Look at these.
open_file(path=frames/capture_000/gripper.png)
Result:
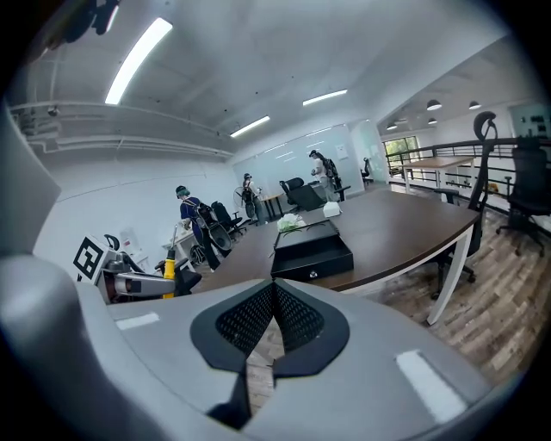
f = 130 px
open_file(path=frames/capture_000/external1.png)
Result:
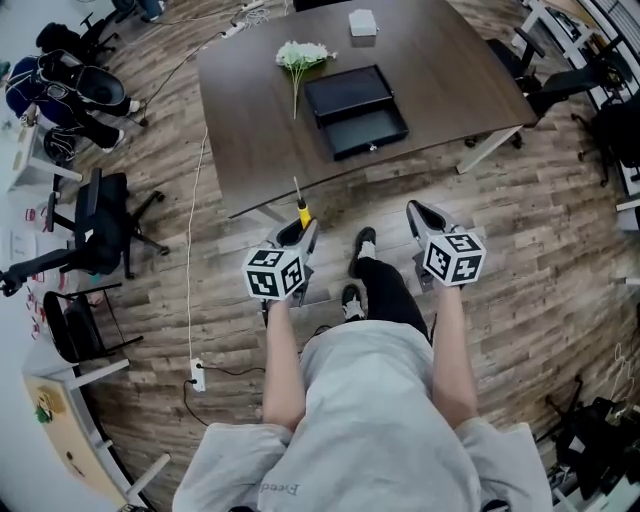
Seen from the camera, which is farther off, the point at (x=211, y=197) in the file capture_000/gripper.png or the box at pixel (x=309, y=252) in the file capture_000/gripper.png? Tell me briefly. The point at (x=211, y=197) in the file capture_000/gripper.png is deeper.
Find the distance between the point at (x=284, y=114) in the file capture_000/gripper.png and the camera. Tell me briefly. 367 centimetres or so.
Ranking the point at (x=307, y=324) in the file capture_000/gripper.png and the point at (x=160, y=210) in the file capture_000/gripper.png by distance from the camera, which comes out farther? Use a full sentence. The point at (x=160, y=210) in the file capture_000/gripper.png is the farther one.
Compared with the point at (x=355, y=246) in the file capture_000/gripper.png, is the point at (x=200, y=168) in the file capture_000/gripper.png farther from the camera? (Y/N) Y
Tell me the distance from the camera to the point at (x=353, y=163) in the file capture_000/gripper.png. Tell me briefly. The depth is 358 centimetres.
